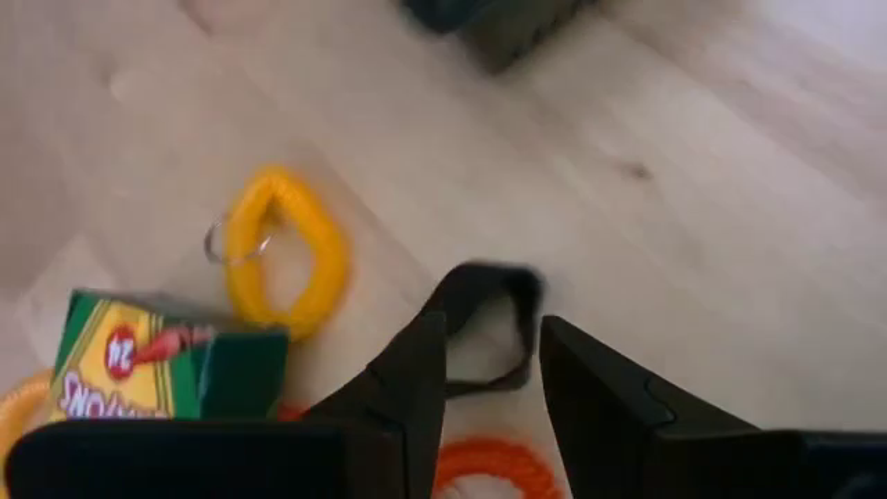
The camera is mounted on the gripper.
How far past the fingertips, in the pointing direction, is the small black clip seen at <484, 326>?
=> Approx. 2.5 cm
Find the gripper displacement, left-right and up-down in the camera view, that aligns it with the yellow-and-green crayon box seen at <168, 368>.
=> 8.6 cm to the left, then 1.5 cm down
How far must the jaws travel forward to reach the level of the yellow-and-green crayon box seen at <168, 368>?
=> Approx. 0.6 cm
